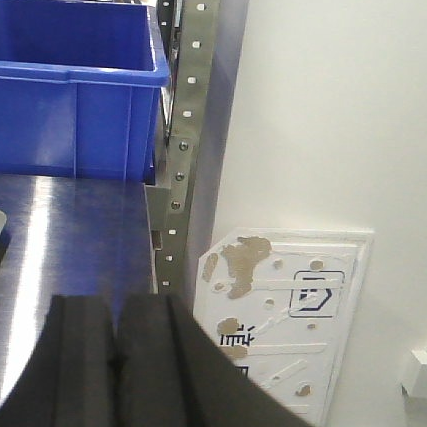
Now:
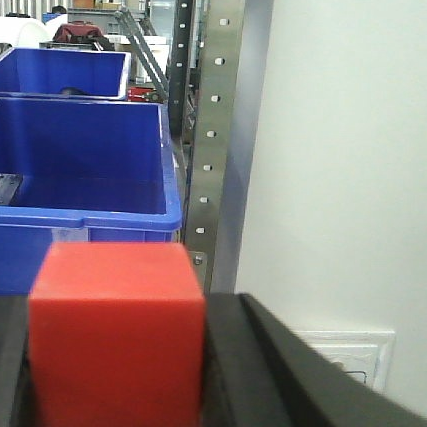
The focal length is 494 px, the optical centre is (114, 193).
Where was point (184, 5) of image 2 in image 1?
out of view
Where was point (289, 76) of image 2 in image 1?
out of view
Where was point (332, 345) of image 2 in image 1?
[313, 244]
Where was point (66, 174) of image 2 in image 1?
hidden
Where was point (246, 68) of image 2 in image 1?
out of view
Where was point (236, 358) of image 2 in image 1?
on the gripper
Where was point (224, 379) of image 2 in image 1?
on the gripper
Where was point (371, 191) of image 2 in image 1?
[358, 83]
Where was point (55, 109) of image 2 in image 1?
[40, 8]
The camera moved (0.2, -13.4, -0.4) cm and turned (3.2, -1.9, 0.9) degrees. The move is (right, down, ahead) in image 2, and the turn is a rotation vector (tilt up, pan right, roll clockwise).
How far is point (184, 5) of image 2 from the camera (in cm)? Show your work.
Same point in image 1: out of view, so can't triangulate
Estimated depth ~ 121.5 cm
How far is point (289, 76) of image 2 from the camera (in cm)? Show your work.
Same point in image 1: out of view, so can't triangulate
Estimated depth ~ 73.7 cm
